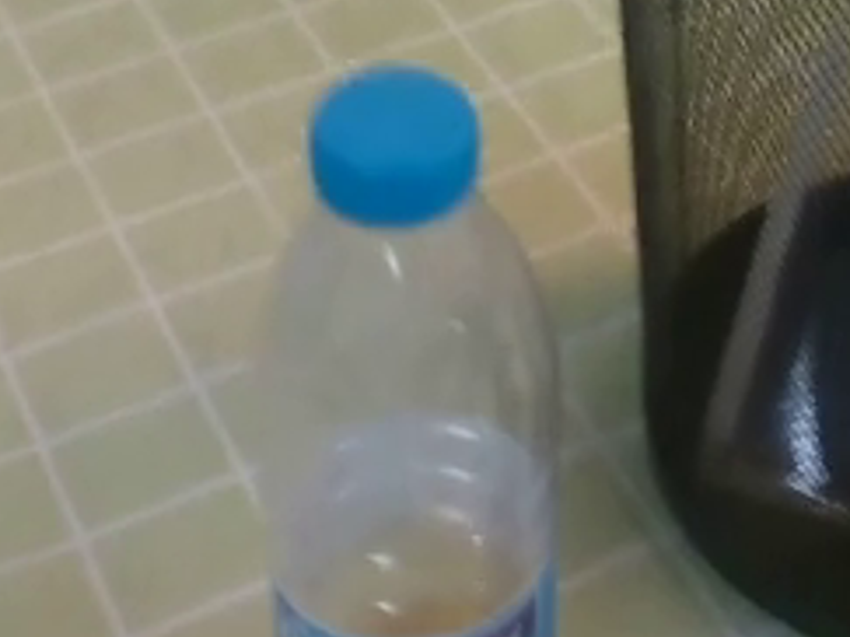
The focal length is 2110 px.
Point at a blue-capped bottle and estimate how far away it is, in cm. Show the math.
Pixel: (407, 372)
Edge pixels: (264, 455), (554, 455)
Apparent size = 554 - 264 = 290 px
Physical size ≈ 6.1 cm
Depth = focal length × physical size / apparent size = 2110 × 6.1 / 290 = 44.4 cm
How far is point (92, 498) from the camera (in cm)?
61.1
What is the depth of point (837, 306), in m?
0.481
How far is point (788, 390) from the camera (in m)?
0.505
